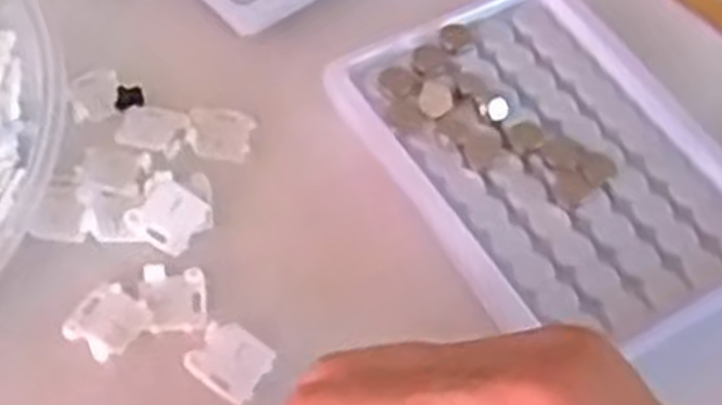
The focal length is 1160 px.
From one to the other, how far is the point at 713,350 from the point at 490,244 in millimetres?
70

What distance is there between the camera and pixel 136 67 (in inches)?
15.44

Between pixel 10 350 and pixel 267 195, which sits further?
pixel 267 195

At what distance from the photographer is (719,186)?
373 mm

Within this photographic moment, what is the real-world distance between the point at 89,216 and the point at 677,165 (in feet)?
0.610

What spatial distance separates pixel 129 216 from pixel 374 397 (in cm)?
16.2

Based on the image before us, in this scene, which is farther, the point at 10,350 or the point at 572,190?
the point at 572,190

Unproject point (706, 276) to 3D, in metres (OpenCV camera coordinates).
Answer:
(0.102, 0.022, 0.357)

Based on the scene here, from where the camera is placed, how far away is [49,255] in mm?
345

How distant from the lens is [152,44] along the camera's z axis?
0.399m

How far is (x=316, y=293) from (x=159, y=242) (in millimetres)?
51

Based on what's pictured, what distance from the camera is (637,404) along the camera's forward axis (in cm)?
21.3

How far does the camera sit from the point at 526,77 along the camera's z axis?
0.393m

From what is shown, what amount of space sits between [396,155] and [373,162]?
1.1cm

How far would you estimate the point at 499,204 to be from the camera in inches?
14.23

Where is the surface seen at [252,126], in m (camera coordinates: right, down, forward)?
(-0.036, -0.025, 0.382)

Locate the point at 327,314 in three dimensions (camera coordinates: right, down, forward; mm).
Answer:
(-10, 33, 347)

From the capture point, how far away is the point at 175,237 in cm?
35.6

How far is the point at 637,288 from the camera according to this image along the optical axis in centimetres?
35.1

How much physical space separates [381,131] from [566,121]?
0.203 ft

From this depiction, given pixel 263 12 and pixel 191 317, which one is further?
pixel 263 12
